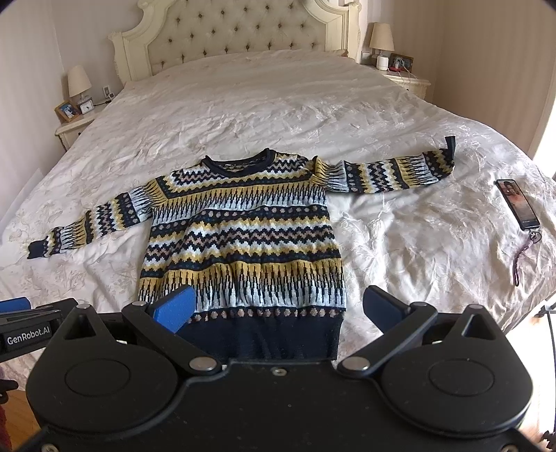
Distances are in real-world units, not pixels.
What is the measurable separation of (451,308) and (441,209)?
0.737 ft

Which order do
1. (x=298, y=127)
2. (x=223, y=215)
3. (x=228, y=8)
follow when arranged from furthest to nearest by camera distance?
1. (x=228, y=8)
2. (x=298, y=127)
3. (x=223, y=215)

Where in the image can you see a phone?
(515, 203)

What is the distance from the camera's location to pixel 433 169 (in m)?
0.574

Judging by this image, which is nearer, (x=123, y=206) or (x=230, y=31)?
(x=123, y=206)

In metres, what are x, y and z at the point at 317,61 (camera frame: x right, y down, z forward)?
(0.228, -1.057, 1.386)

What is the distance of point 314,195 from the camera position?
1.826 feet

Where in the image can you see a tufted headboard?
(243, 31)

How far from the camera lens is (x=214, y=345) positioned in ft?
1.191

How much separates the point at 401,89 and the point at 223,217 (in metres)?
1.162

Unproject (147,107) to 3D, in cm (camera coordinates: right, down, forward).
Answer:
(-68.5, -61.5, 109.4)

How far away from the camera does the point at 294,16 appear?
1.397m

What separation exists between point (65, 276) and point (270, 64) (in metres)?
1.471

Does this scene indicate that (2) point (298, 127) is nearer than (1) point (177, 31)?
Yes

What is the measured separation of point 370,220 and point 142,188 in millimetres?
560

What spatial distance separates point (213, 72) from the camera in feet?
4.310

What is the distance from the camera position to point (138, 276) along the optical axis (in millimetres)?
429

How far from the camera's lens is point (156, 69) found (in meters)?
1.492

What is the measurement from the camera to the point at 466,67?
139.9cm

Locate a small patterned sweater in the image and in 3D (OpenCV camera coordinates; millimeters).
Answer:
(243,229), at (-75, 2, 503)
